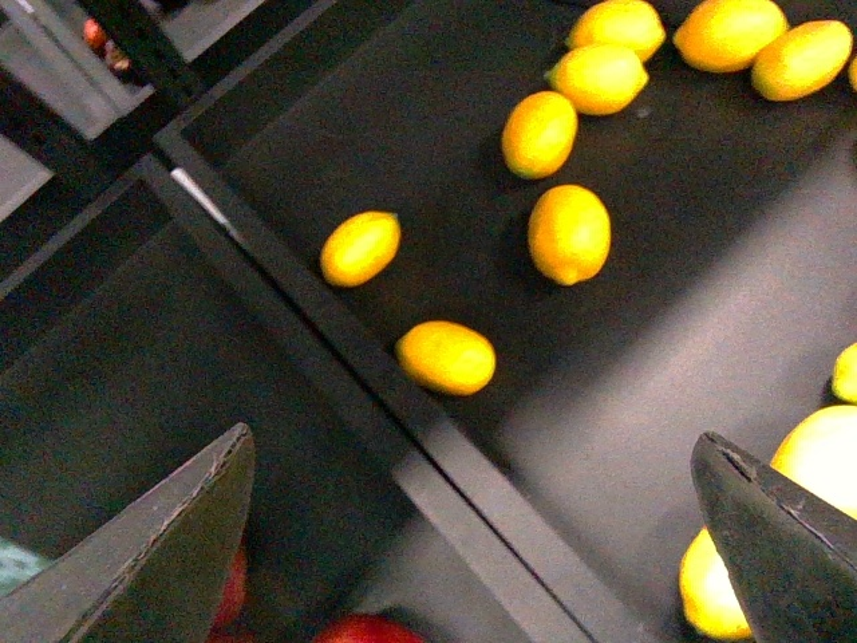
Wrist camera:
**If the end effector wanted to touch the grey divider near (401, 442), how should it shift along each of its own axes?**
Left 2.8 centimeters, then down 18.9 centimeters, then forward 21.0 centimeters

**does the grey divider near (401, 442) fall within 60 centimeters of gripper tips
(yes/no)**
Yes

